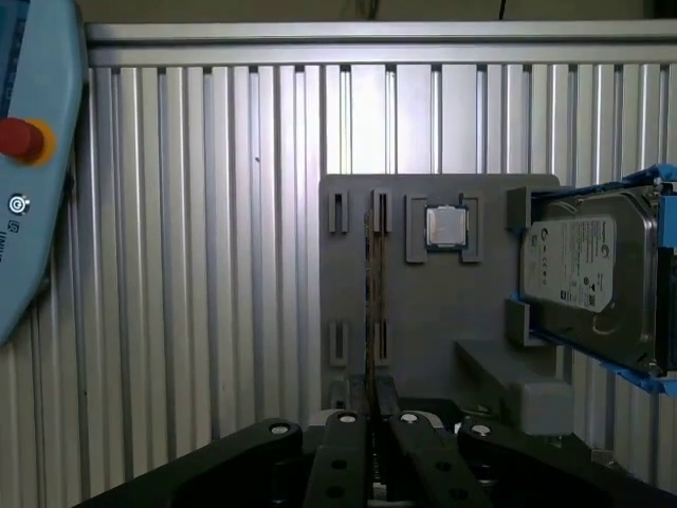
> Order pixel x=577, y=458 and the blue teach pendant at pixel x=32, y=159 by distance to the camera: which is closest?
Pixel x=577, y=458.
> Along the viewing direction, how far away is pixel x=123, y=193?
36 cm.
> At what distance from the camera does pixel x=364, y=387 appear?
15 cm.
> How far off is pixel x=181, y=199 from whoever took this picture?
36 cm.
> Say which is nearer to the lens: pixel x=284, y=231 or pixel x=504, y=398.
Pixel x=504, y=398.
> How far from the camera would you say pixel x=25, y=97 is?
32 cm.
